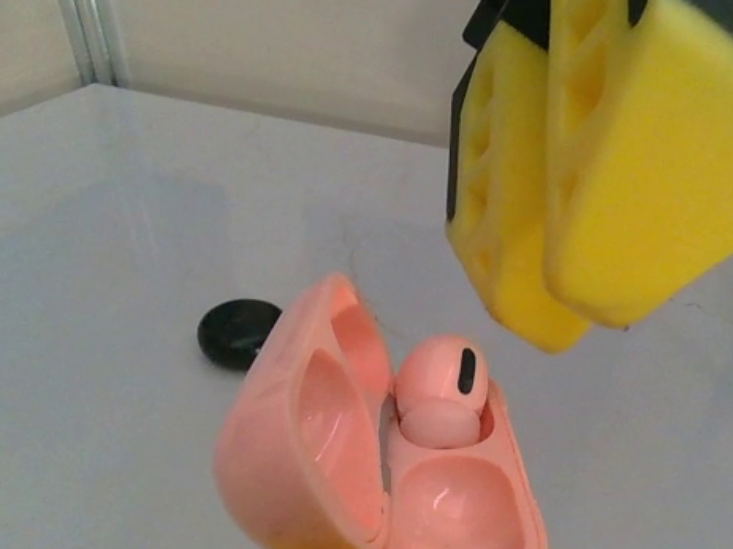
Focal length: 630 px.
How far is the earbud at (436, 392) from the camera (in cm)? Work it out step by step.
Actual span ~ 1.4 cm
Edges: (394, 392), (486, 392)
Apparent span = 486 - 394 = 92 px
Distance = focal length * actual span / apparent span = 630 * 1.4 / 92 = 9.6 cm
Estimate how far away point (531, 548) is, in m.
0.073
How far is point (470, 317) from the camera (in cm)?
38.9
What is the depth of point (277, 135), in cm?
59.3
